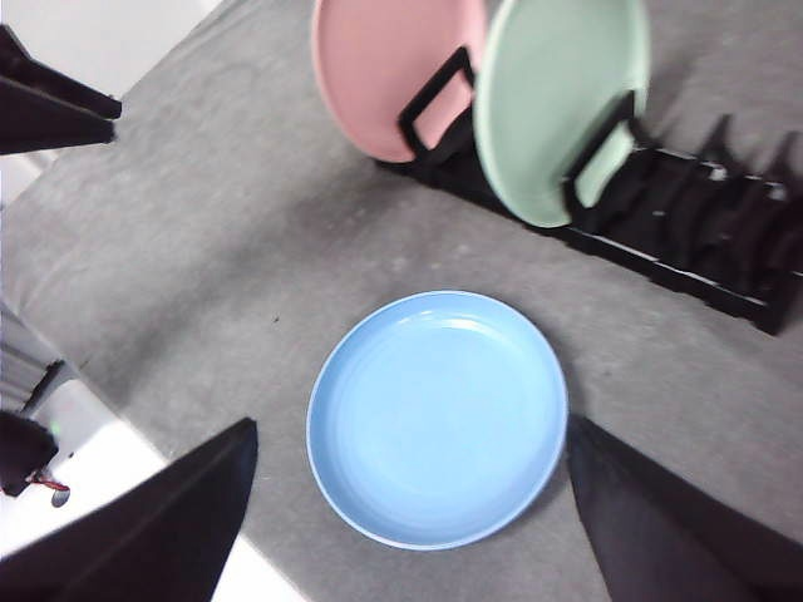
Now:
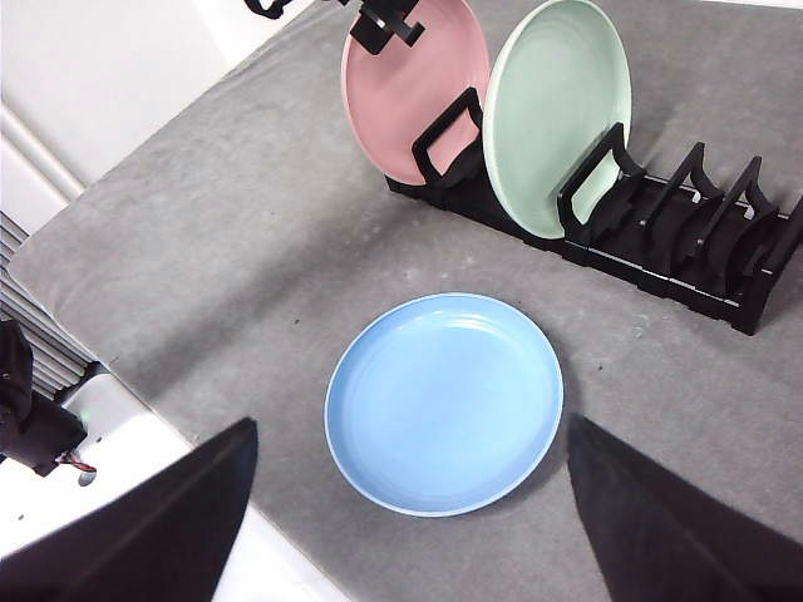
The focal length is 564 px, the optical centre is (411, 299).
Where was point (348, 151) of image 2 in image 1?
[327, 119]
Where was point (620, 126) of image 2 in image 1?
[631, 94]
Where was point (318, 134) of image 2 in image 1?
[294, 100]
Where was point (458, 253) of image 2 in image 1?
[450, 240]
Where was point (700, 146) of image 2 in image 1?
[726, 118]
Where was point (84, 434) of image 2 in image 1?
[55, 449]
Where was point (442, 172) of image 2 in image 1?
[431, 146]
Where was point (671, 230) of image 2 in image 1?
[689, 214]
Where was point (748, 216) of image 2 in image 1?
[774, 196]
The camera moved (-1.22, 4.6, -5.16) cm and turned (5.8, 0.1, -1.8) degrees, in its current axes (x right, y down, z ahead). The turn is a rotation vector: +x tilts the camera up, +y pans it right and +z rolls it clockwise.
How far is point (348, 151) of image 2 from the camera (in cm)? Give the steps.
Match in image 1: (327, 119)
Lens distortion: small
Corrected for the turn = (327, 119) rotated by (-5.8, -0.1, 1.8) degrees = (333, 178)
Parallax in y = 178 - 151 = 27 px
Pixels from centre = 178 - 299 = -121 px
Depth = (focal length × move down - pixels from centre × move ahead) / parallax = (564 × 4.6 - (-121) × (-5.16)) / 27 = (2594.4 - 624.36) / 27 = 1970.04 / 27 = 73.0 cm
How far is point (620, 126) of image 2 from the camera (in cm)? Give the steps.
Match in image 1: (631, 94)
Lens distortion: small
Corrected for the turn = (631, 94) rotated by (-5.8, -0.1, 1.8) degrees = (629, 163)
Parallax in y = 163 - 126 = 37 px
Pixels from centre = 163 - 299 = -136 px
Depth = (focal length × move down - pixels from centre × move ahead) / parallax = (564 × 4.6 - (-136) × (-5.16)) / 37 = (2594.4 - 701.76) / 37 = 1892.64 / 37 = 51.2 cm
